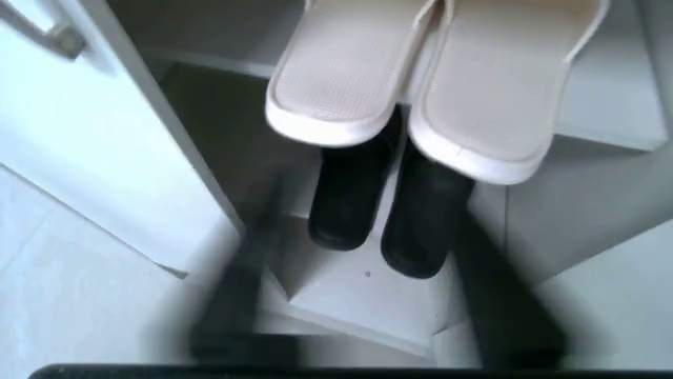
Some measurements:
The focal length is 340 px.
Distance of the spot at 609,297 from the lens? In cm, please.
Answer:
19.2
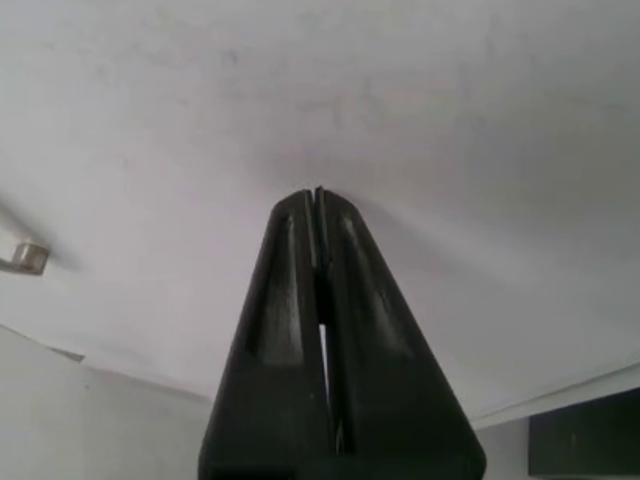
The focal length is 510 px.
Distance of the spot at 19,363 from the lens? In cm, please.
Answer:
87.6
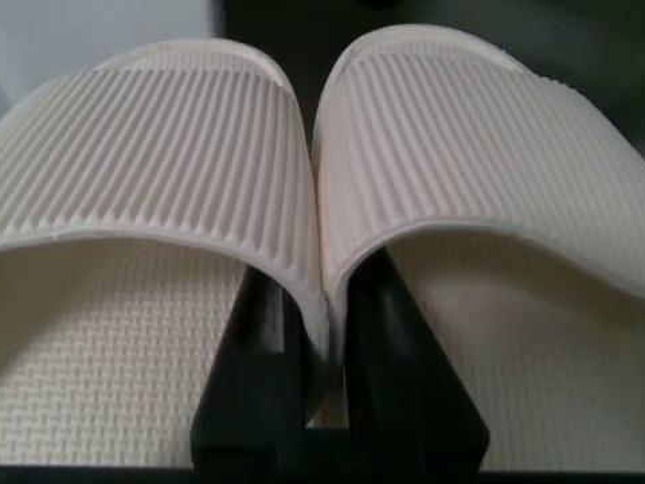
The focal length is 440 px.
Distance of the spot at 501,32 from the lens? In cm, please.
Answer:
46.5
